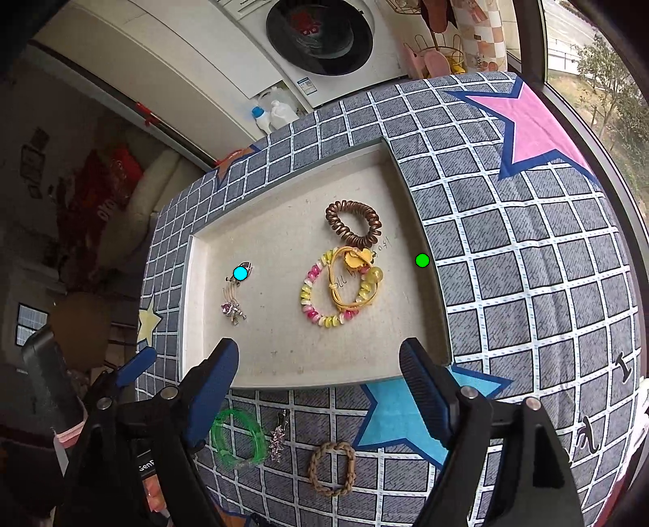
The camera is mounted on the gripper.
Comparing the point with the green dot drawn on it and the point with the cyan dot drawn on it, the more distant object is the point with the cyan dot drawn on it.
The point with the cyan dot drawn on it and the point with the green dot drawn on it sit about 19.7 cm from each other.
